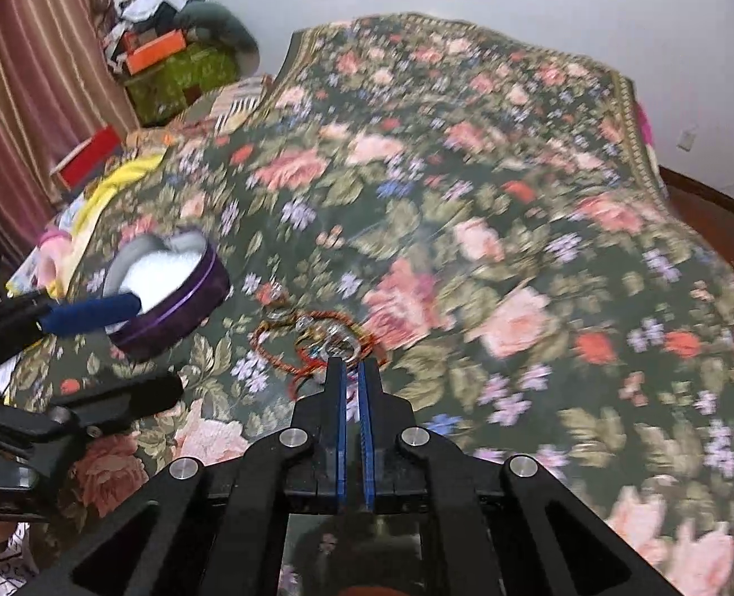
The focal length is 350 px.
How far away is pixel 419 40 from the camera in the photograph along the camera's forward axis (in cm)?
59.1

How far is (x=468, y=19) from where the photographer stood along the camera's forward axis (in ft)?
3.353

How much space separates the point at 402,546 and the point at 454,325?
11.9 cm

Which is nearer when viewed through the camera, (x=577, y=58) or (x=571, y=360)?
(x=571, y=360)

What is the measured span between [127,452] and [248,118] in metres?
0.565

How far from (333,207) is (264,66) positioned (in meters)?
1.752

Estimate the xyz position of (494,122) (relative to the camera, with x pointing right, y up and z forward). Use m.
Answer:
(0.191, 0.254, 0.438)

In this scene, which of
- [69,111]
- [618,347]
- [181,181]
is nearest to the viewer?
[618,347]

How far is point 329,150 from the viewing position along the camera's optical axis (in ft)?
0.950

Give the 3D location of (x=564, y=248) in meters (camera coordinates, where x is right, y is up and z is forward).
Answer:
(0.115, 0.027, 0.177)

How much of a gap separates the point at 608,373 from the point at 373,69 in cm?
65.7

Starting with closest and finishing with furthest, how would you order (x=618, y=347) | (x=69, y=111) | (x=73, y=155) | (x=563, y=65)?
(x=618, y=347), (x=563, y=65), (x=73, y=155), (x=69, y=111)

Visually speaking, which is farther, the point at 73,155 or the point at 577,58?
the point at 73,155

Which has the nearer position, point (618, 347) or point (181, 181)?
point (618, 347)

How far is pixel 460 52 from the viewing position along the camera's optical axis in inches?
22.38

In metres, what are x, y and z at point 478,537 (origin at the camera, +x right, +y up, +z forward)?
(0.021, -0.044, 0.050)

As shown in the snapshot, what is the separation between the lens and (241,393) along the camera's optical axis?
0.612 feet

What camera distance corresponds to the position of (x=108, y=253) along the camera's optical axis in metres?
0.282

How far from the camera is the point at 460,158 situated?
0.308 metres

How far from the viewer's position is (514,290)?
180 mm

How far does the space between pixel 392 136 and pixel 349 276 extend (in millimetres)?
164

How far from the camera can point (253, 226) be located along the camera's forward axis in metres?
0.256

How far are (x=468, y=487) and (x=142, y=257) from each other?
0.932 ft
